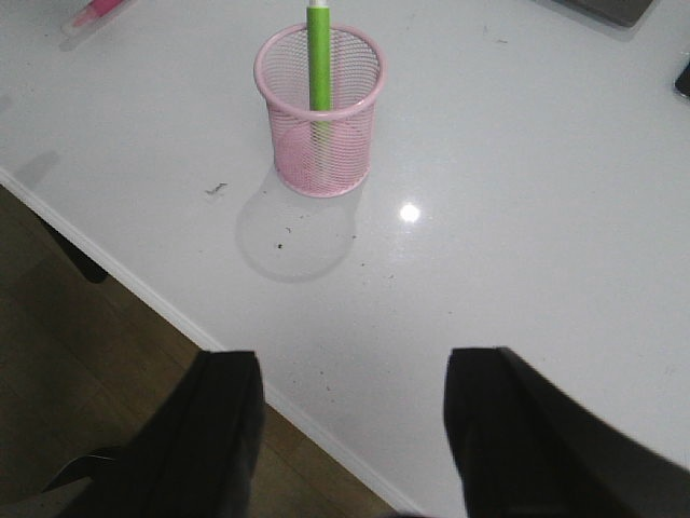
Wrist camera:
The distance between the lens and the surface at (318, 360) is 365 mm.
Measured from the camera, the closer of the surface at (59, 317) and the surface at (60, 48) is the surface at (60, 48).
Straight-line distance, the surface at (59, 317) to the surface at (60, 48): 886 mm.
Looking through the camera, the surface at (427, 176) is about 440 mm away.
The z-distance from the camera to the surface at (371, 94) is 345 mm.
